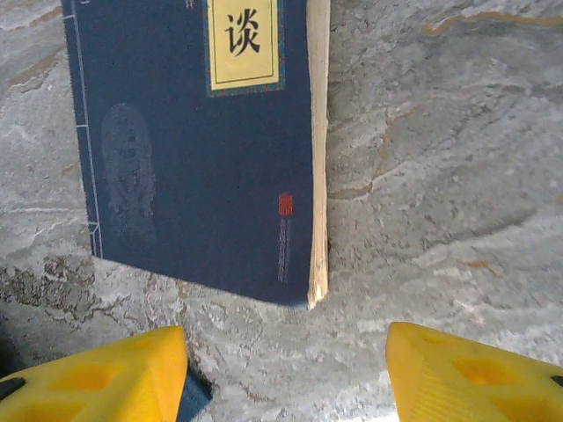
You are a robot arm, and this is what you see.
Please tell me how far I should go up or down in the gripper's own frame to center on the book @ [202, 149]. up 36 millimetres
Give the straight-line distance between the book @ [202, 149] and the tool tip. 80 millimetres
